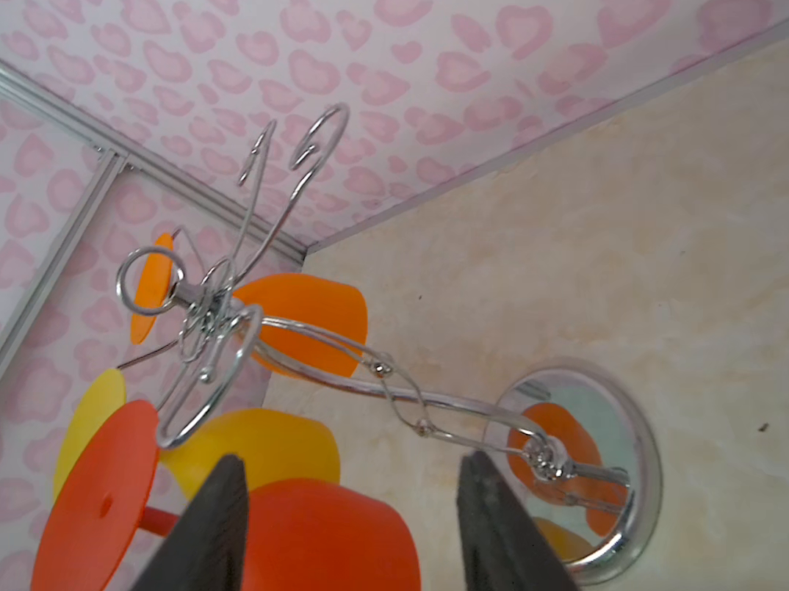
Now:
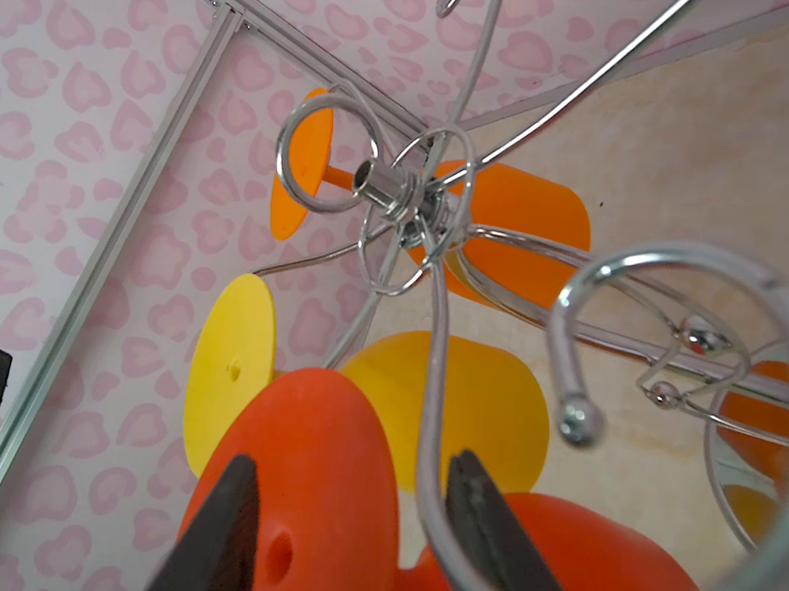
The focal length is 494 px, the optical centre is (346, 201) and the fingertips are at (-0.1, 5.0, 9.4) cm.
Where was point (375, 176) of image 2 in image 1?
[180, 290]
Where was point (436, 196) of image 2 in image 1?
[220, 298]
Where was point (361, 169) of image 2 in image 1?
[172, 287]
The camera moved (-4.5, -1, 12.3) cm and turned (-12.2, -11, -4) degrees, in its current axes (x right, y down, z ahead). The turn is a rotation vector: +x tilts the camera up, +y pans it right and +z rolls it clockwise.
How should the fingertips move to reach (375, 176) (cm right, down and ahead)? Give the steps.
Same point in image 1: (180, 290)
Lens distortion: small
Without the rotation = (180, 290) rotated by (12.2, 11, 4) degrees = (280, 174)
Parallax in x = 280 - 375 = -95 px
Pixels from centre = 280 - 346 = -66 px
Depth = (focal length · move right - pixels from centre · move ahead) / parallax = (494 · (-4.5) - (-66) · 12.3) / (-95) = (-2223 - (-811.8)) / (-95) = -1411.2 / (-95) = 14.9 cm
Right of the camera = (x - centre x) · depth / focal length = (375 - 346) · 14.9 / 494 = 0.9 cm
Down from the camera = (y - centre y) · depth / focal length = (176 - 201) · 14.9 / 494 = -0.8 cm
Offset = (right, down, depth) - fingertips = (0.9, -0.8, 14.9) - (-0.1, 5.0, 9.4) = (1.0, -5.8, 5.5) cm
Is that point where the fingertips would close? no
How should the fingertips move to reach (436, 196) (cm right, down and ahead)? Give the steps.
Same point in image 1: (220, 298)
Lens distortion: small
Without the rotation = (220, 298) rotated by (12.2, 11, 4) degrees = (316, 185)
Parallax in x = 316 - 436 = -120 px
Pixels from centre = 316 - 346 = -30 px
Depth = (focal length · move right - pixels from centre · move ahead) / parallax = (494 · (-4.5) - (-30) · 12.3) / (-120) = (-2223 - (-369)) / (-120) = -1854 / (-120) = 15.4 cm
Right of the camera = (x - centre x) · depth / focal length = (436 - 346) · 15.4 / 494 = 2.8 cm
Down from the camera = (y - centre y) · depth / focal length = (196 - 201) · 15.4 / 494 = -0.2 cm
Offset = (right, down, depth) - fingertips = (2.8, -0.2, 15.4) - (-0.1, 5.0, 9.4) = (2.9, -5.2, 6.0) cm
Is that point where the fingertips would close? no
